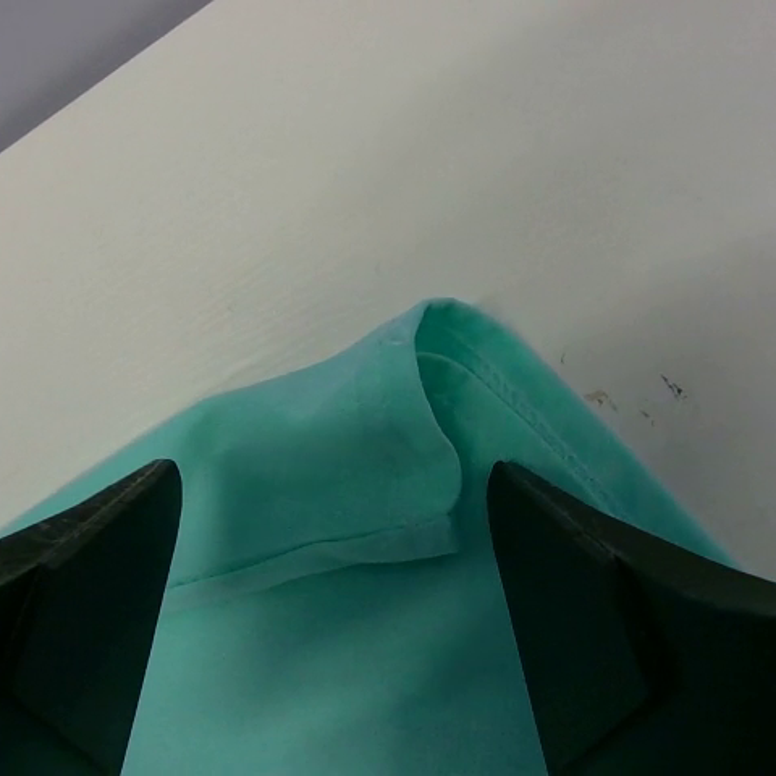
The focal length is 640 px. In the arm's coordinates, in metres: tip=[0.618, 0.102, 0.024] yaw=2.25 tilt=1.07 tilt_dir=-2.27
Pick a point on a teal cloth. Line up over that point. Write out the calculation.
Teal cloth: at (335, 637)
Spot straight below the gripper: (327, 466)
Offset right in the picture: about 0.000 m
Offset up in the picture: about -0.040 m
Picture right, in the arm's axes = (cos(yaw), sin(yaw)) = (cos(2.25), sin(2.25)) = (-0.628, 0.778)
Picture up, in the arm's axes = (-sin(yaw), cos(yaw)) = (-0.778, -0.628)
Move = offset right * picture right + offset up * picture up = 0.000 * (-0.628, 0.778) + (-0.040) * (-0.778, -0.628) = (0.031, 0.025) m
New position = tip + move = (0.618, 0.102) + (0.031, 0.025) = (0.649, 0.127) m
Distance to move = sqrt(0.031^2 + 0.025^2) = 0.040 m
Already lined up (within 0.02 m)? 0.040 >= 0.02, so no
